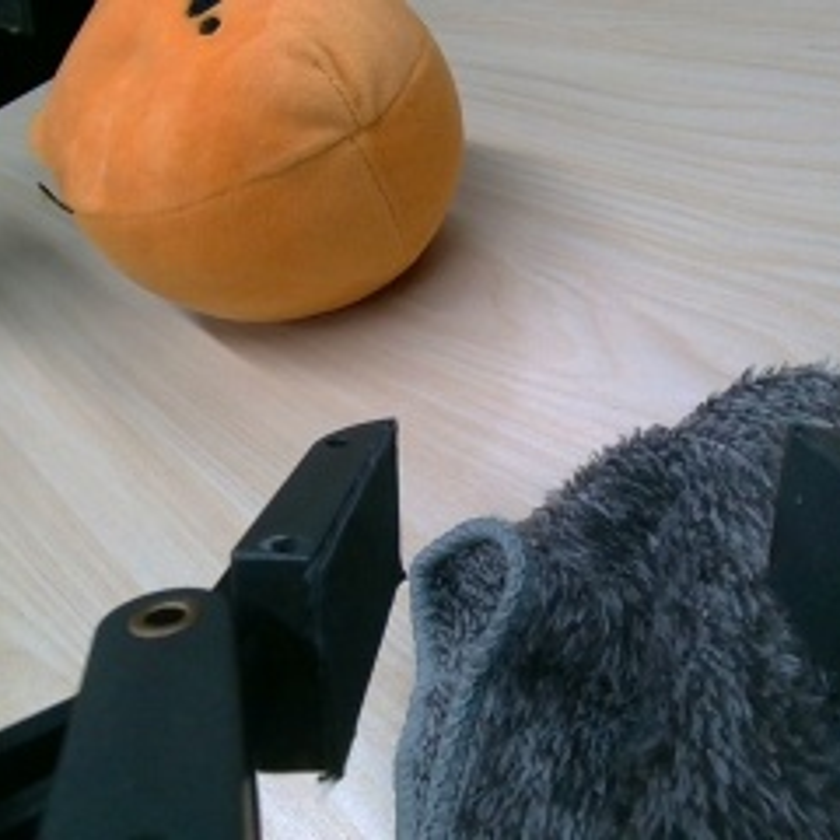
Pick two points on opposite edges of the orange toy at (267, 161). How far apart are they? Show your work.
Physical size ≈ 13.2 cm
Edge pixels: (43, 161), (460, 161)
Apparent size = 460 − 43 = 417 px
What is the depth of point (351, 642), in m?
0.080
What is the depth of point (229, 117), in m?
0.198
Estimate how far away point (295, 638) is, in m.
0.071
